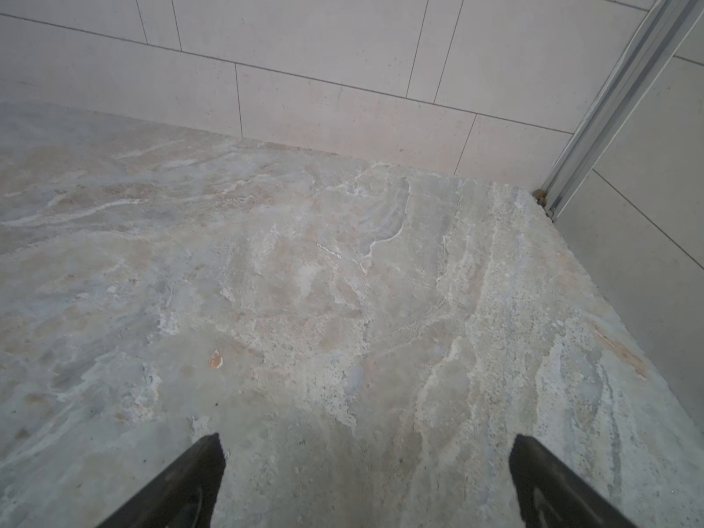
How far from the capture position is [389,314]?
0.231 m

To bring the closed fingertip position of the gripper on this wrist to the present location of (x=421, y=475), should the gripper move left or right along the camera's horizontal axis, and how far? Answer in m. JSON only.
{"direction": "right", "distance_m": 0.036}

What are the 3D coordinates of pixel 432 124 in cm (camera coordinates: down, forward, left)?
(-17.6, 41.2, -11.1)

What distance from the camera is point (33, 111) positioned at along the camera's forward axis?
0.368 metres

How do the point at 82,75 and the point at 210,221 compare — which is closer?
the point at 210,221

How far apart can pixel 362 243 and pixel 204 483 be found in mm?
225

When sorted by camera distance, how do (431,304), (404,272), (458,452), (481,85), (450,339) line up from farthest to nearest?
1. (481,85)
2. (404,272)
3. (431,304)
4. (450,339)
5. (458,452)

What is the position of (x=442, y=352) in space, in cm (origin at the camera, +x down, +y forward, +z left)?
(6.2, 21.3, -6.7)

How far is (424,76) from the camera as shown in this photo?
1.249 feet

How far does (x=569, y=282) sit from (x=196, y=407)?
0.339 metres

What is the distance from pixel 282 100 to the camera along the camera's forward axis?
40.3 cm

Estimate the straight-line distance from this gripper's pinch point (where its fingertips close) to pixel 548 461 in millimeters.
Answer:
52

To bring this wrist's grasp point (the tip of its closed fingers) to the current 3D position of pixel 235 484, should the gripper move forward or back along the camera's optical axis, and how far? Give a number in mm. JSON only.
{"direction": "forward", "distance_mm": 51}

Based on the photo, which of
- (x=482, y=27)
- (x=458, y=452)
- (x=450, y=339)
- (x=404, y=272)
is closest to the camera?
(x=458, y=452)

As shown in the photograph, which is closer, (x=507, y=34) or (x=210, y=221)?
(x=210, y=221)

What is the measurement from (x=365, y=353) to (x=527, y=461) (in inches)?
5.25

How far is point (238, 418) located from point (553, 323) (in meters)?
0.258

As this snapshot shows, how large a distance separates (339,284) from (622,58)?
0.426 metres

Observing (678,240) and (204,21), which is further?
(204,21)

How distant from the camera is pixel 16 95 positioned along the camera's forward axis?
1.325ft

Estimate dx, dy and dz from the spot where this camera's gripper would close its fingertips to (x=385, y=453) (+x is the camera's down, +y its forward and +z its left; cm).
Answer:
(4.3, 6.9, -1.6)

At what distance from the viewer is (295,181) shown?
348 millimetres

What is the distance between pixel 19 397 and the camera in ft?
0.517

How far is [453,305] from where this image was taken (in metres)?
0.248

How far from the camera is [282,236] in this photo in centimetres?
27.7

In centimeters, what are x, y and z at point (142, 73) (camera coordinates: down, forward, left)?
(-21.7, 39.1, 25.5)

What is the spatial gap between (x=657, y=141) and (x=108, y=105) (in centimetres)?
66.4
